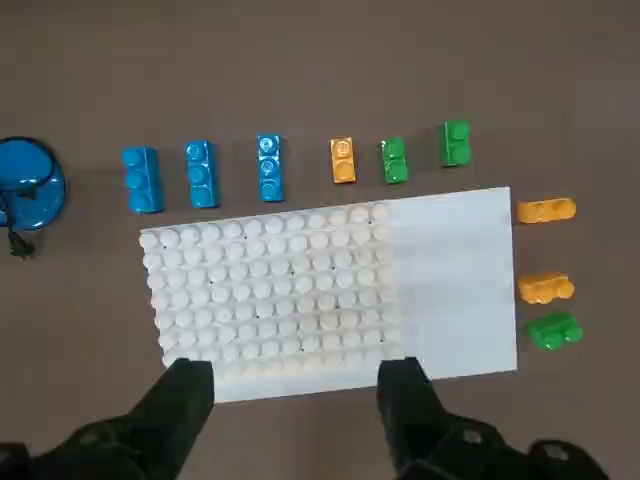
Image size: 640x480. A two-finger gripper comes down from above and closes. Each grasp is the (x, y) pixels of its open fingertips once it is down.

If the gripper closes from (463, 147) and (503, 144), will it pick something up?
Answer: No

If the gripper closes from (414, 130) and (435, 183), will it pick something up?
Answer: No

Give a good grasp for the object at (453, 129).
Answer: [[433, 149], [473, 142]]

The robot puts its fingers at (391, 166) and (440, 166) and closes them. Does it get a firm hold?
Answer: No

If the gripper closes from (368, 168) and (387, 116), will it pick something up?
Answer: No

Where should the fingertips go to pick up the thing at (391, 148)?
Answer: [[375, 164], [408, 158]]

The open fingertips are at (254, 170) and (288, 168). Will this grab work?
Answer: Yes

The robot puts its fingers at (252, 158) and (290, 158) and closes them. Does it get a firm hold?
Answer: Yes

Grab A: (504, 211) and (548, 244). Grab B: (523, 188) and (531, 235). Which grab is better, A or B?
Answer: B

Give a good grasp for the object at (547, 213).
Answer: [[539, 193], [542, 226]]

